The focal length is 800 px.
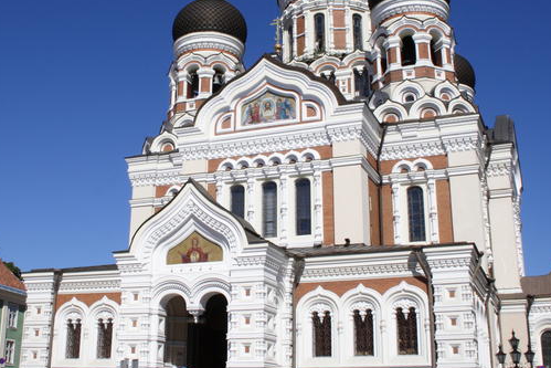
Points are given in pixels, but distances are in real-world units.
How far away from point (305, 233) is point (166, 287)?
6263mm

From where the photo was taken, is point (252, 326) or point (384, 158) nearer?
point (252, 326)

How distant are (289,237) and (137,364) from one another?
8.99m

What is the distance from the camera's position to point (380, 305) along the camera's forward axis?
23.0m

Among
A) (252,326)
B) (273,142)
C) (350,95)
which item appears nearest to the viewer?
(252,326)

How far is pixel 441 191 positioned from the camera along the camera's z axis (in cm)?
2876

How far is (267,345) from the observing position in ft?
73.6

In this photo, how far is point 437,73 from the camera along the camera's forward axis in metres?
32.9

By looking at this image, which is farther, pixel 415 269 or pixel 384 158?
pixel 384 158

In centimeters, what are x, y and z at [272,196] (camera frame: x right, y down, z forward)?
(-13, 44, 2919)

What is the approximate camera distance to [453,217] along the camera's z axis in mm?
28277

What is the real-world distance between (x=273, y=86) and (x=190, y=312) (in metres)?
9.91

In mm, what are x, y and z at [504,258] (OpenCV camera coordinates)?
(8417, 2712, 30124)

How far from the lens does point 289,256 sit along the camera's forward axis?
936 inches

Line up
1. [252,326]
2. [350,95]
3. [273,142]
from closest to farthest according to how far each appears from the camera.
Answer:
[252,326] → [273,142] → [350,95]

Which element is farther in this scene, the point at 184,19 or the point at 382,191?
the point at 184,19

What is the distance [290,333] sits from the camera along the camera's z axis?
23.5 m

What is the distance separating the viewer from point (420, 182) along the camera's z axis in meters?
29.3

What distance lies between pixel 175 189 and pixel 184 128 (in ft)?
10.1

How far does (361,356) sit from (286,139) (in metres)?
8.95

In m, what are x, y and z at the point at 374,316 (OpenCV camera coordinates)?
(2.81, 3.76, 23.09)

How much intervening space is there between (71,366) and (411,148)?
14137 millimetres

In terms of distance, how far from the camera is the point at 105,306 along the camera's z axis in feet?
84.9
